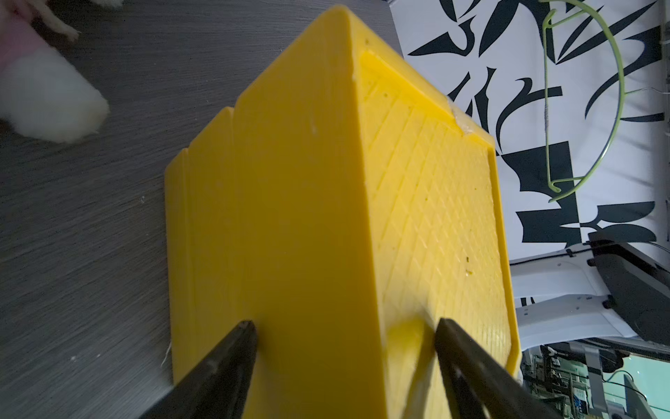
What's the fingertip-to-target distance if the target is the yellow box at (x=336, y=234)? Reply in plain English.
The yellow box at (x=336, y=234) sits 0.047 meters from the gripper's fingertips.
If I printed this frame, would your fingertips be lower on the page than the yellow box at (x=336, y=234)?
Yes.
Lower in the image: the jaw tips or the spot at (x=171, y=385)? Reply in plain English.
The spot at (x=171, y=385) is lower in the image.
